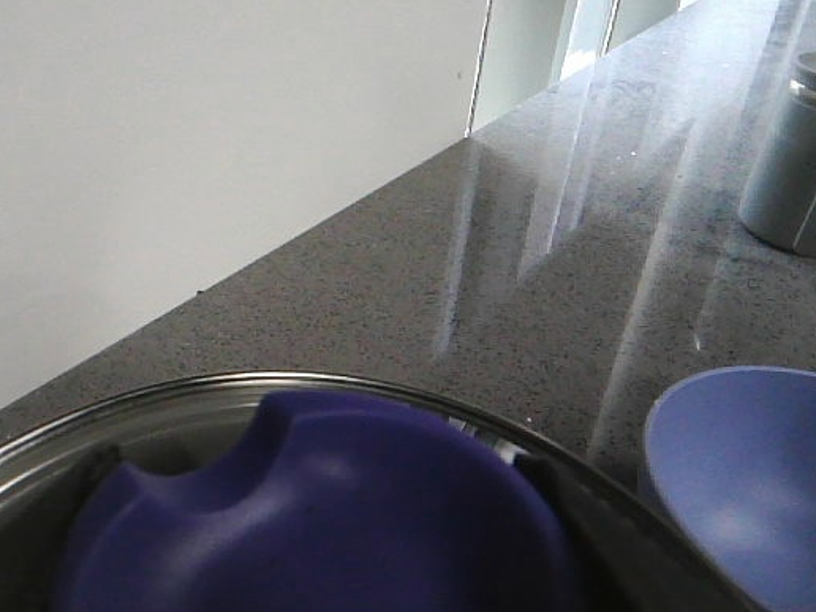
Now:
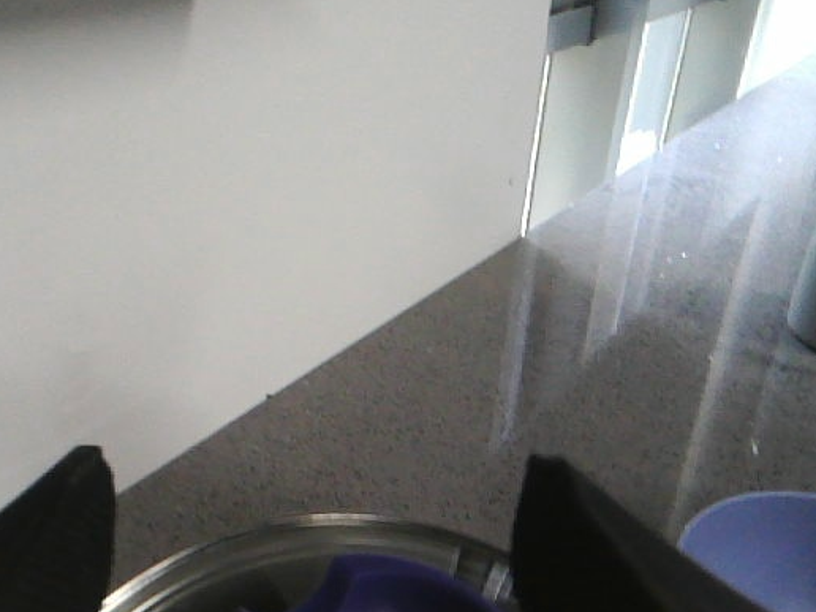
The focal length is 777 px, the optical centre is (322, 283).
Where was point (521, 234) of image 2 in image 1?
[467, 134]
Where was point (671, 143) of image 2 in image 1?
[616, 49]
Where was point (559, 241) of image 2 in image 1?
[506, 140]
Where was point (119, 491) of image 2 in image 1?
[29, 389]
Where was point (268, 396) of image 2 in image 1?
[198, 292]
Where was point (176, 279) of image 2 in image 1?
[86, 147]
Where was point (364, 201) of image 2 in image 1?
[302, 77]
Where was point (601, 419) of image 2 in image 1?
[552, 311]
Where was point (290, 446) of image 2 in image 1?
[223, 343]
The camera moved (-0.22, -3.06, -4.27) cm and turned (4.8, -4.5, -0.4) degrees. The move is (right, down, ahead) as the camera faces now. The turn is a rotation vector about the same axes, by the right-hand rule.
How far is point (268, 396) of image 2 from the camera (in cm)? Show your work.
Match in image 1: (198, 292)
Lens distortion: small
Without the rotation = (198, 292) rotated by (-4.8, 4.5, 0.4) degrees = (259, 356)
Parallax in y = 356 - 396 = -40 px
Pixels from centre = 356 - 283 = 73 px
Depth = (focal length · move down - pixels from centre · move ahead) / parallax = (777 · (-3.06) - 73 · (-4.27)) / (-40) = (-2377.62 - (-311.71)) / (-40) = -2065.91 / (-40) = 51.6 cm
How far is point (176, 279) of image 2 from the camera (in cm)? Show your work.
Match in image 1: (86, 147)
Lens distortion: small
Without the rotation = (86, 147) rotated by (-4.8, 4.5, 0.4) degrees = (154, 214)
Parallax in y = 214 - 279 = -65 px
Pixels from centre = 214 - 283 = -69 px
Depth = (focal length · move down - pixels from centre · move ahead) / parallax = (777 · (-3.06) - (-69) · (-4.27)) / (-65) = (-2377.62 - 294.63) / (-65) = -2672.25 / (-65) = 41.1 cm
